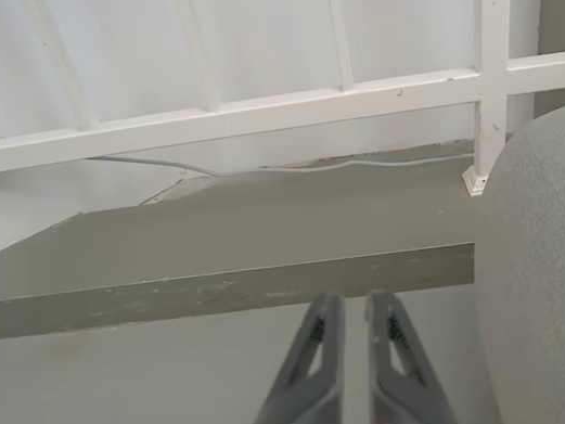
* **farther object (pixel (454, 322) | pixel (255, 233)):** Pixel (255, 233).
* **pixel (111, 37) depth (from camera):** 0.99 metres.
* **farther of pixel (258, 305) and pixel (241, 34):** Pixel (241, 34).
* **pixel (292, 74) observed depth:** 1.01 metres.
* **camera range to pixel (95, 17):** 0.97 metres.
